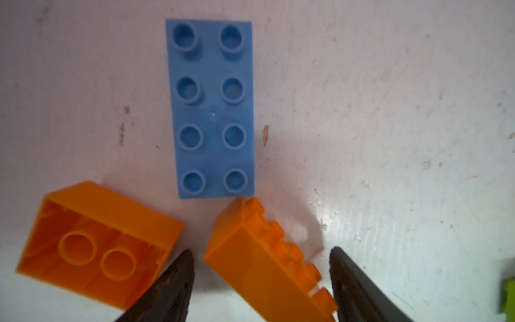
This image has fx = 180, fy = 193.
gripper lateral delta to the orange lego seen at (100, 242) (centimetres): left by 6.3
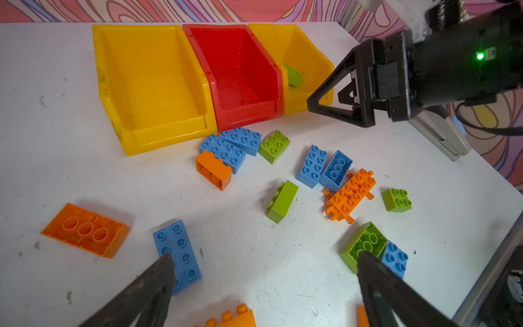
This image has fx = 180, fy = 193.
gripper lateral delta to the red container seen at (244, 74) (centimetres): left by 3.9
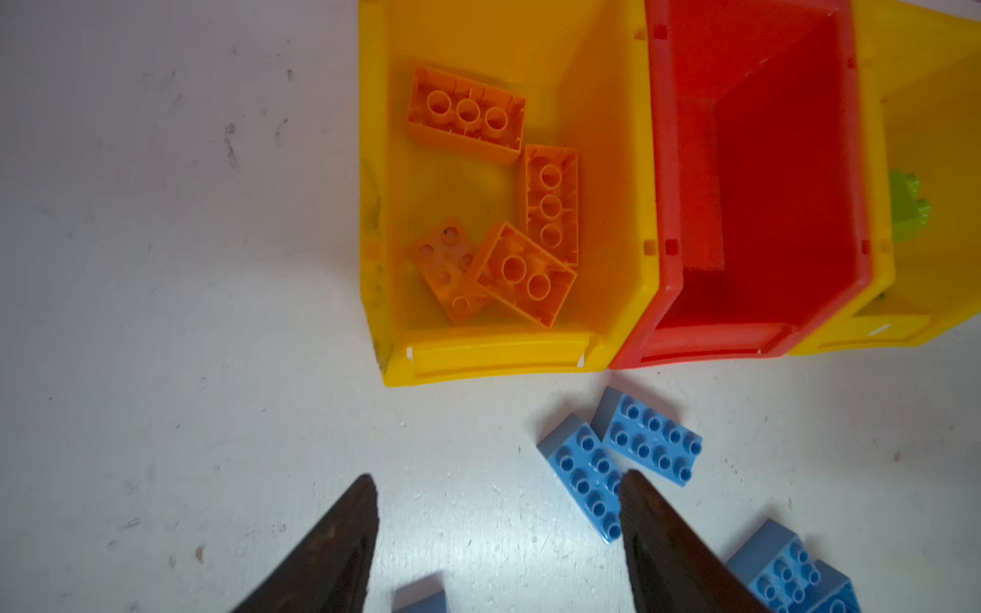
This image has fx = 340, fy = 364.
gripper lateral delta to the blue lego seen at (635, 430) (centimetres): right by 8.6
